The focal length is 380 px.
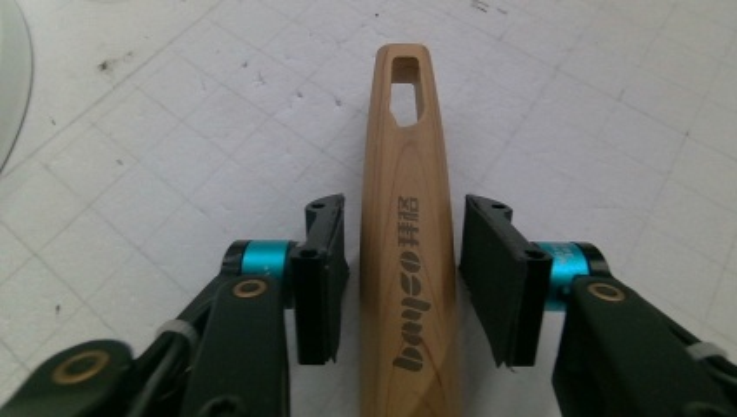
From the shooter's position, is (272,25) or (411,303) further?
(272,25)

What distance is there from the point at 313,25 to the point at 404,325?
4.77 inches

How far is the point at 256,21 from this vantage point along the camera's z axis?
149 millimetres

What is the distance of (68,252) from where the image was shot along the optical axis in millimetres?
113

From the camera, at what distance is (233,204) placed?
119mm

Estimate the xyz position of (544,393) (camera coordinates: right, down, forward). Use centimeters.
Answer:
(4.6, 4.9, 9.8)

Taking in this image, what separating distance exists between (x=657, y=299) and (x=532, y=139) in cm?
6.0

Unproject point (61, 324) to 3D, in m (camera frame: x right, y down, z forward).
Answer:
(-0.086, 0.033, 0.105)

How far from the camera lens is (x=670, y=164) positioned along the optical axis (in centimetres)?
12.4

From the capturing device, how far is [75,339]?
0.340 feet

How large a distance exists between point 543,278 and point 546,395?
48mm

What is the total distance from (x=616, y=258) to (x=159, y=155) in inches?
5.85

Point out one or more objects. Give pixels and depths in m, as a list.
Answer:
- tan wooden handle (405, 261): 0.088 m

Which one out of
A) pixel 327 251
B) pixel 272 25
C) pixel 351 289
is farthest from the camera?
pixel 272 25

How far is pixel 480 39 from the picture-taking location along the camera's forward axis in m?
0.145

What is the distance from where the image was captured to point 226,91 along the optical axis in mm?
136

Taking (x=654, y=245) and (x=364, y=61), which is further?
(x=364, y=61)

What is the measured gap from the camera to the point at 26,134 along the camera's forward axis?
0.129 meters
